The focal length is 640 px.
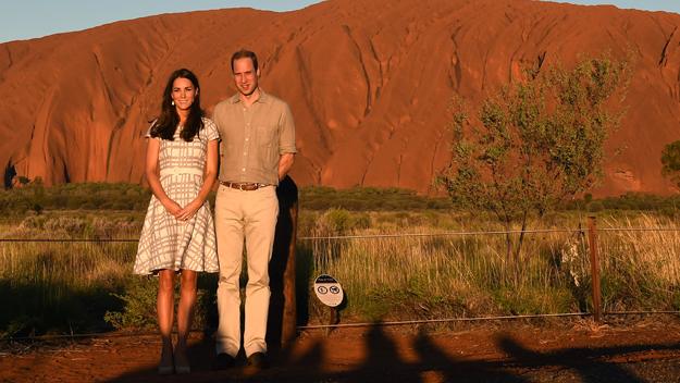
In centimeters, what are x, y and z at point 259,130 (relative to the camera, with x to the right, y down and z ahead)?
(-59, -45, 466)

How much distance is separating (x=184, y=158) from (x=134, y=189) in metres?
46.4

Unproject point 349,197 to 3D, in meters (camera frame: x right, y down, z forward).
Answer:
(0.61, 0.37, 39.94)

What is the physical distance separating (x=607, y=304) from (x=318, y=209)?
27360 millimetres

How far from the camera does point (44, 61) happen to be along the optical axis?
6569cm

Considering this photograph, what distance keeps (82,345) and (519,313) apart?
4364 millimetres

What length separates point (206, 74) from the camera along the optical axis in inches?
2261

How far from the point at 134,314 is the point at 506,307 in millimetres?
3911

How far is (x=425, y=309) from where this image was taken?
22.6ft

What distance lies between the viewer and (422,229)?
16375 millimetres

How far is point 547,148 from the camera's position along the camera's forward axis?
9.10 metres

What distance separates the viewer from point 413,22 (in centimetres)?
5844

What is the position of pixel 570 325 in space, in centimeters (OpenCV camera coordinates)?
(239, 139, 664)

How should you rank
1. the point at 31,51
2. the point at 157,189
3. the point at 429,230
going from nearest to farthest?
the point at 157,189, the point at 429,230, the point at 31,51

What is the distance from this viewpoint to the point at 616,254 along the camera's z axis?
800cm

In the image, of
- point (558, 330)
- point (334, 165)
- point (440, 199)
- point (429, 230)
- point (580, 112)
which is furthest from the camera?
point (334, 165)

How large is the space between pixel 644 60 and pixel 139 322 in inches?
2012

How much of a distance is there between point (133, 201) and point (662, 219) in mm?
31552

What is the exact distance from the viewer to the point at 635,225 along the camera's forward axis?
433 inches

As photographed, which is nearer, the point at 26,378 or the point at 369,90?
the point at 26,378

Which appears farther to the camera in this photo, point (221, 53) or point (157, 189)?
point (221, 53)

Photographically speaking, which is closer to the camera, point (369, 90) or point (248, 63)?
point (248, 63)

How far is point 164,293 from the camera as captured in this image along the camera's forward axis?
445 cm
